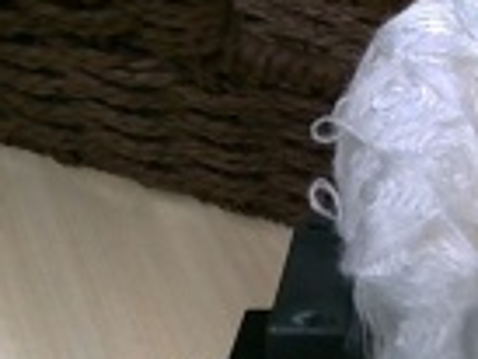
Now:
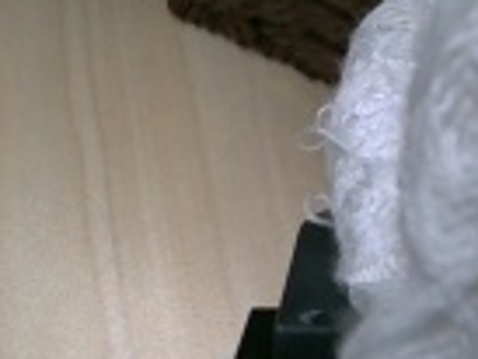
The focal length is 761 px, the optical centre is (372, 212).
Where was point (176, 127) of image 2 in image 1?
out of view
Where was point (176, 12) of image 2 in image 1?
out of view
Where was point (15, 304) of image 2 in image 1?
out of view
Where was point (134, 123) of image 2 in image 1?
out of view
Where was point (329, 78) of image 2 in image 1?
out of view
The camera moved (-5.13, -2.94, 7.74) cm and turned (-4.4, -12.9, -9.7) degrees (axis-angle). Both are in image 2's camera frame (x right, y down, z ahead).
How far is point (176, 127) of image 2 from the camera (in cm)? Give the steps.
In image 1: out of view, so can't triangulate
Depth ≈ 16.9 cm
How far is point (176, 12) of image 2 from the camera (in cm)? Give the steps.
In image 1: out of view, so can't triangulate
Depth ≈ 18.3 cm
